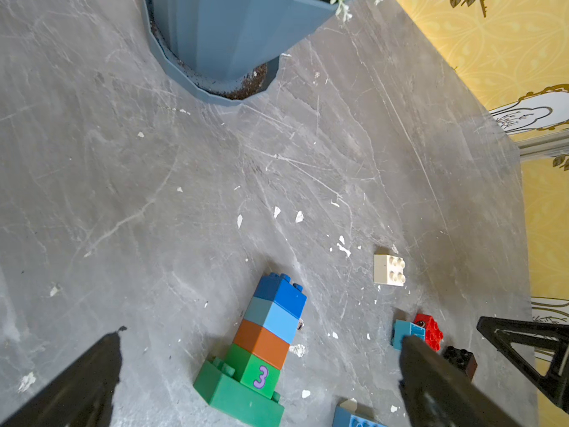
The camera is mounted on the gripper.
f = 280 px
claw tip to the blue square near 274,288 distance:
14.4 cm.
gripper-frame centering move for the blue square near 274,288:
1.6 cm right, 8.7 cm down.
